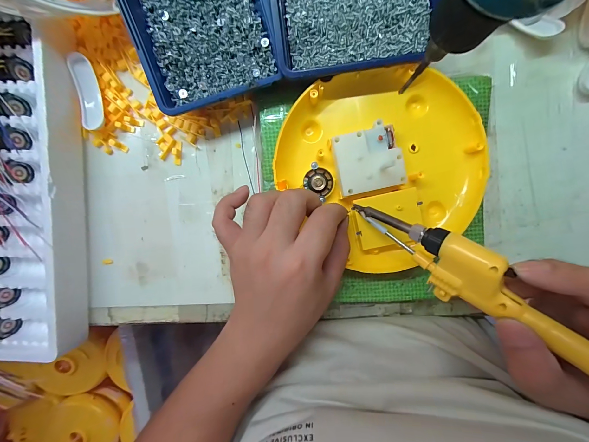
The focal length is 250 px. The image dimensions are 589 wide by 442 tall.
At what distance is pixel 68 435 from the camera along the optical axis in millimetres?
635

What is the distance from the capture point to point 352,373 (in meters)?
0.227

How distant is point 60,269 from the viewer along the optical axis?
24.8 cm

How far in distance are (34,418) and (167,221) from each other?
935 mm

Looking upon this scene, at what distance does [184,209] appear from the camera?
0.276m

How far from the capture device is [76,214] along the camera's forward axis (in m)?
0.264

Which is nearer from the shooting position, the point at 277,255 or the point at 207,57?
the point at 277,255

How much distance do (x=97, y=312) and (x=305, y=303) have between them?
0.840 feet

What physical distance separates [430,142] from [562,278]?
0.149 metres

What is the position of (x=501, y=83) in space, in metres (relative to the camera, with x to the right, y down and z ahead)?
(0.210, -0.139, 0.254)

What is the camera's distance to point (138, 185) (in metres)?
0.276

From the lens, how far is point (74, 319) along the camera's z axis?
0.869ft

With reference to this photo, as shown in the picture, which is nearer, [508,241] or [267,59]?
[267,59]

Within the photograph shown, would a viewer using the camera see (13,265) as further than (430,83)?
Yes

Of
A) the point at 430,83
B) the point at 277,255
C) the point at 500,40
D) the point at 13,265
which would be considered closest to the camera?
the point at 277,255

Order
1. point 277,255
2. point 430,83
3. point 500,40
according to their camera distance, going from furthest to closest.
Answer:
point 500,40
point 430,83
point 277,255

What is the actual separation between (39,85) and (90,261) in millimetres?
178

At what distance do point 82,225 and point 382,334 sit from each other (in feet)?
1.095

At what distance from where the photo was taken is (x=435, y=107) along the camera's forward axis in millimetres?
229

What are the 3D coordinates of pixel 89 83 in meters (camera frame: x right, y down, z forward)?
(-0.209, -0.139, 0.255)

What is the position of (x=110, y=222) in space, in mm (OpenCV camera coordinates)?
(-206, 2, 281)

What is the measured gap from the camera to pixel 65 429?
0.638m
